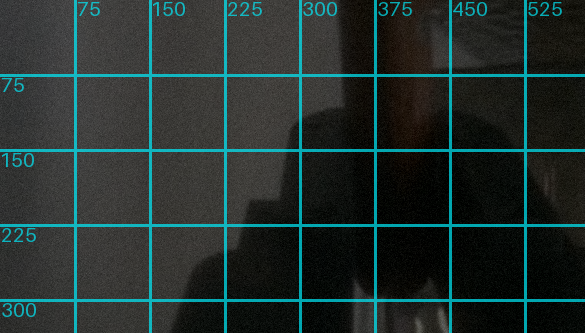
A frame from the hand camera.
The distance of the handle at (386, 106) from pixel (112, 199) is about 74 mm.
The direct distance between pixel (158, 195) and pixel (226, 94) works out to 34 mm.
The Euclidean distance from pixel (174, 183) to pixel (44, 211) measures 35 mm.
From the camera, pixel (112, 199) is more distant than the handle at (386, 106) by 55 mm.
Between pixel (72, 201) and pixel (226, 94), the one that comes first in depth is pixel (72, 201).
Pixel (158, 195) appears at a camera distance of 151 mm.
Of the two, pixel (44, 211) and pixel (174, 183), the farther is pixel (174, 183).
